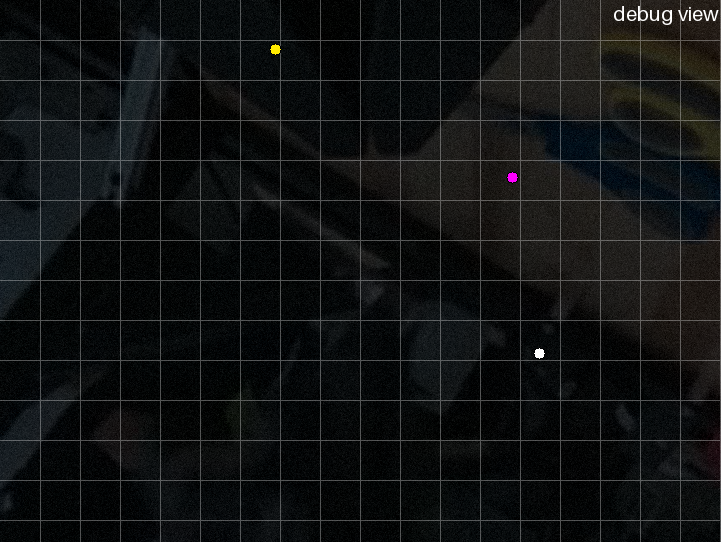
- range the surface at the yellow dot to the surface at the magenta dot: 556 mm.
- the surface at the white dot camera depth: 772 mm.
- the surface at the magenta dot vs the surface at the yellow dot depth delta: 547 mm.
